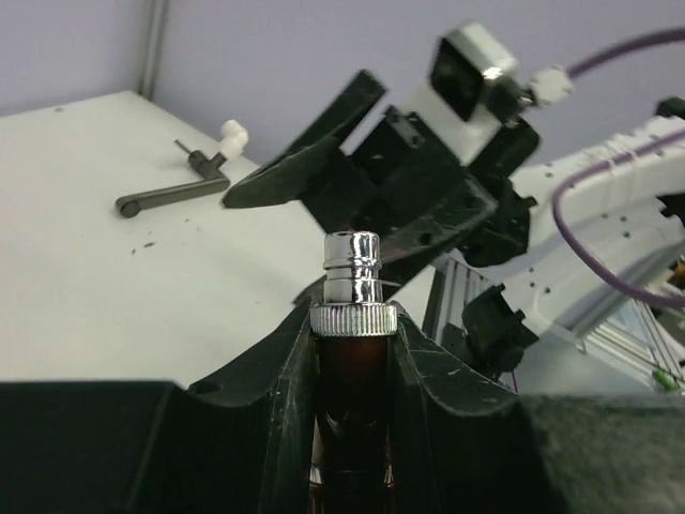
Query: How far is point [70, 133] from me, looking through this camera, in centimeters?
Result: 65.3 cm
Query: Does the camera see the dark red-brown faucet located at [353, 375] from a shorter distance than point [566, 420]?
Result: no
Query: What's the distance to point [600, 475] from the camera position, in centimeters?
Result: 3.0 cm
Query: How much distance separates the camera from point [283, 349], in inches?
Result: 3.8 in
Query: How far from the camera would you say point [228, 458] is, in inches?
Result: 2.0 in
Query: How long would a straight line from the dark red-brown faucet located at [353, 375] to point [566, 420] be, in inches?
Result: 3.2 in
